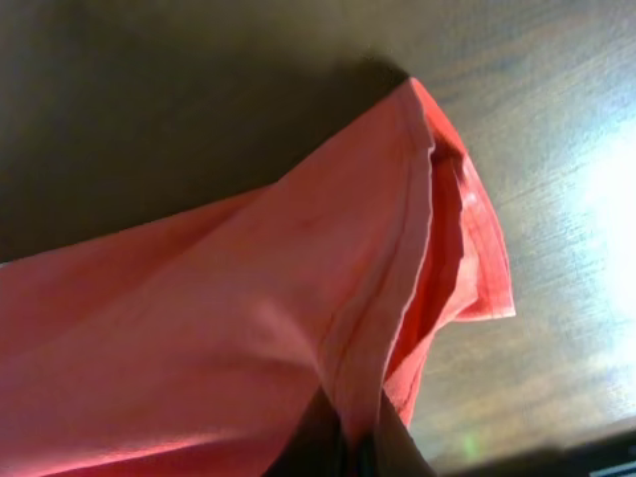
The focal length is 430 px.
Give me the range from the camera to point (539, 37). Around 0.223 meters.
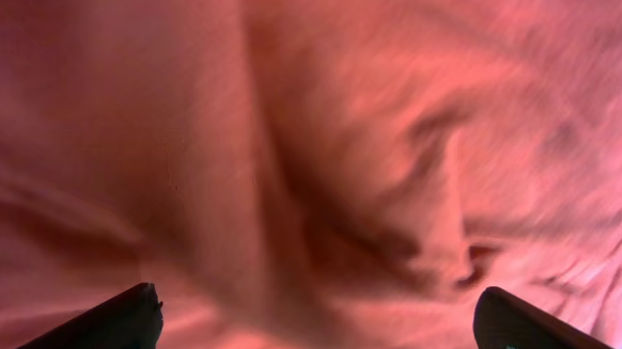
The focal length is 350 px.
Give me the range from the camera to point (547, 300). Around 0.135 meters.
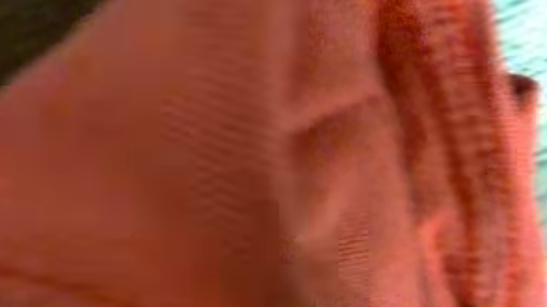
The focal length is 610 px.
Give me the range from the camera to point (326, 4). Around 0.092 meters.
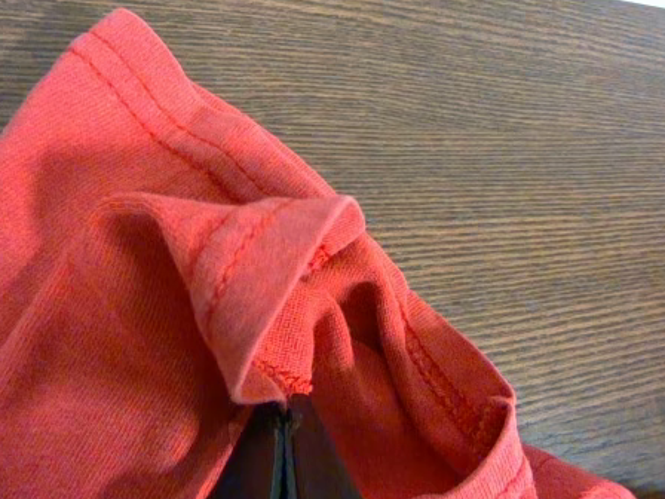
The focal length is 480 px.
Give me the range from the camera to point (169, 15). Around 0.124 meters.
